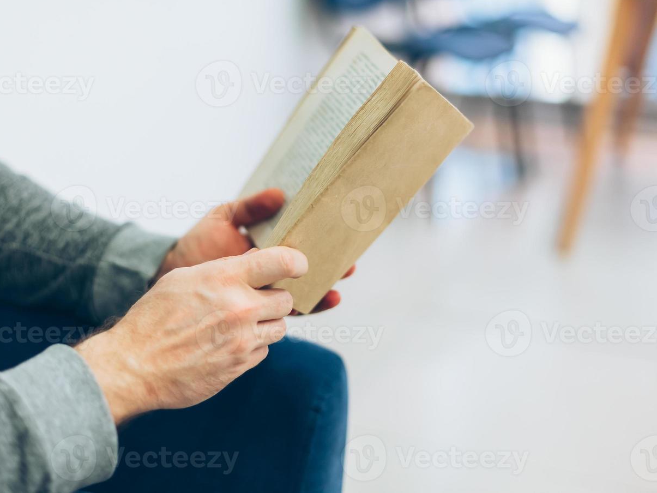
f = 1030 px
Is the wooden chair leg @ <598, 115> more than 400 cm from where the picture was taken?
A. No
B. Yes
A

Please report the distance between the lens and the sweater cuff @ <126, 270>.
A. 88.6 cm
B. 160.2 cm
A

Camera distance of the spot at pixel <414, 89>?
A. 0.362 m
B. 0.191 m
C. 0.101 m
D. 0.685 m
D

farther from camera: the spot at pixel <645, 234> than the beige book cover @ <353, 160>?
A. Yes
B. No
A

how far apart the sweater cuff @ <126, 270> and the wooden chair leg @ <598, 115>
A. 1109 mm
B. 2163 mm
A

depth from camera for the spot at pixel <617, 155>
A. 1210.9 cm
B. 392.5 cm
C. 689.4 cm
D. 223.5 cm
D

